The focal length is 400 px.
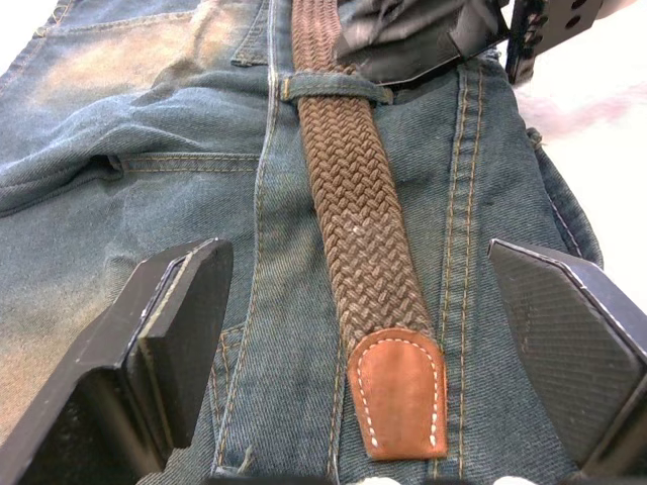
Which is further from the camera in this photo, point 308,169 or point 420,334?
point 308,169

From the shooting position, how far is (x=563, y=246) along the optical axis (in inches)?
5.42

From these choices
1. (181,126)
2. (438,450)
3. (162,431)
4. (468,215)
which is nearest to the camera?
(162,431)

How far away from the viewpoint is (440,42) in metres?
0.170

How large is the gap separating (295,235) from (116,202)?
116mm

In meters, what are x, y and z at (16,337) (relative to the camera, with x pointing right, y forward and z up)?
(-0.155, 0.199, -0.049)

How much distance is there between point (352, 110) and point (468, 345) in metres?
0.109

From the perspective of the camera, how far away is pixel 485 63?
0.182 meters

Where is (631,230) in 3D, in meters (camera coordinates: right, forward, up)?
(0.116, 0.148, 0.004)

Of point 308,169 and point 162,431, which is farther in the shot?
point 308,169

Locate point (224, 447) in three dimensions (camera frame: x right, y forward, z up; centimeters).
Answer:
(-3.1, 12.5, -6.5)

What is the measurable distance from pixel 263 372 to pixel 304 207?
0.065 meters

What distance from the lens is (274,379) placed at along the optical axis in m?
0.135

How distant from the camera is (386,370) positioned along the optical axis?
0.382 ft

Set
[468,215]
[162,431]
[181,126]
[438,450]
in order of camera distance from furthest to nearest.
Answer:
[181,126]
[468,215]
[438,450]
[162,431]

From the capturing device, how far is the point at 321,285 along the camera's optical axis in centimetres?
14.9

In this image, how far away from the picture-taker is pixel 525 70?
169 millimetres

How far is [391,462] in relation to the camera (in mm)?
112

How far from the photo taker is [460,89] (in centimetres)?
17.2

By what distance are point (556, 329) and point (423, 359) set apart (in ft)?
0.150

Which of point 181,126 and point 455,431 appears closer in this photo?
point 455,431

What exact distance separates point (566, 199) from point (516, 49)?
2.53 inches

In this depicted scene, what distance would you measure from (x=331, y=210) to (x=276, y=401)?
69 millimetres
